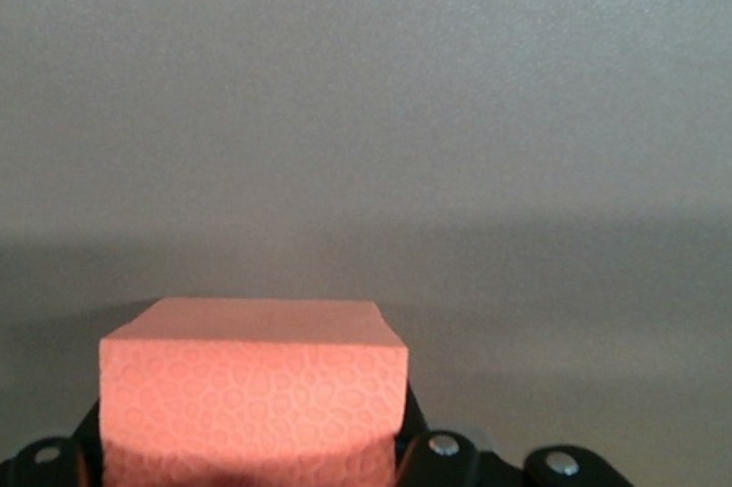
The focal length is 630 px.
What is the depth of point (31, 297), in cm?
18.2
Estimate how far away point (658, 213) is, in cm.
18.3
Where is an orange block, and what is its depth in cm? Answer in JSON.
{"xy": [252, 414], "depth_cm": 11.8}
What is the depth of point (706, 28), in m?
0.180
